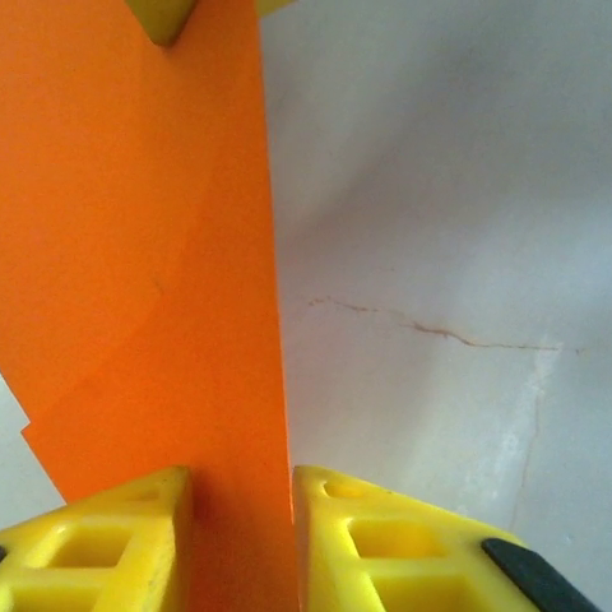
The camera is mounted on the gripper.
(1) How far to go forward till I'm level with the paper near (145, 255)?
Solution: 3.8 cm
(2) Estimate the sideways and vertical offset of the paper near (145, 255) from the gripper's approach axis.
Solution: Left: 2.2 cm / up: 3.3 cm
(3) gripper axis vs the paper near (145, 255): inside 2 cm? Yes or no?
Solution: No
